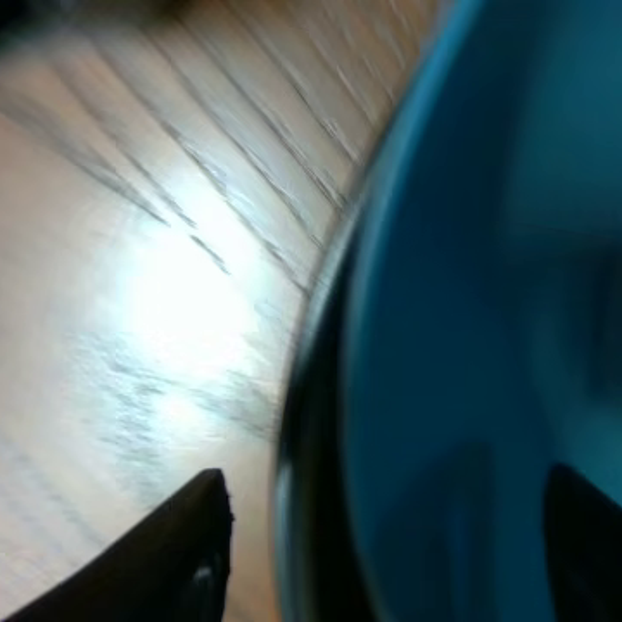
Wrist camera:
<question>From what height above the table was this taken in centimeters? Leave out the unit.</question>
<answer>11.1</answer>
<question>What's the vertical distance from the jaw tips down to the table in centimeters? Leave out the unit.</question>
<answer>3.4</answer>
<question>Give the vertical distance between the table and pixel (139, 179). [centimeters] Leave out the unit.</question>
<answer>0.0</answer>
